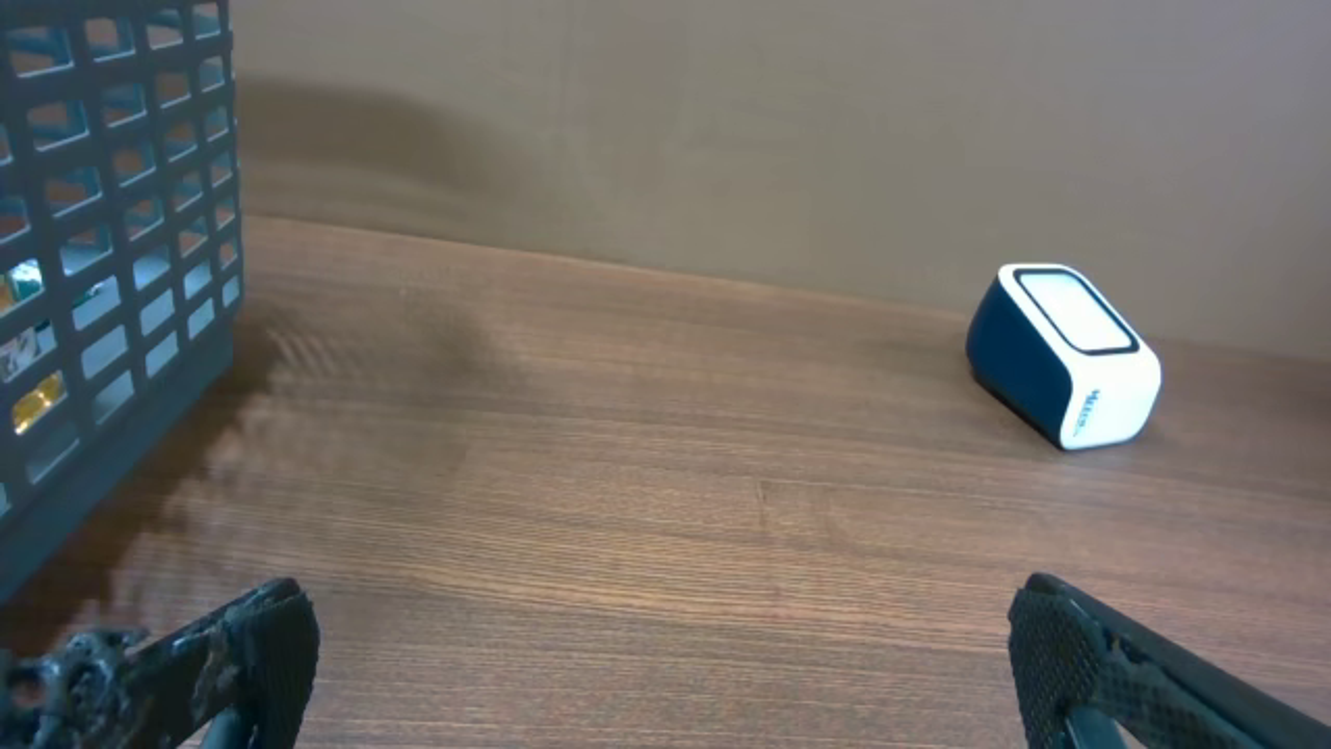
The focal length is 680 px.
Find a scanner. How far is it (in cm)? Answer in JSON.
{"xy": [1061, 354], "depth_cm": 44.7}
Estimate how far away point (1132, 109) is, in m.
0.547
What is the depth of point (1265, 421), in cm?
54.5
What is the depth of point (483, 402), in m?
0.414
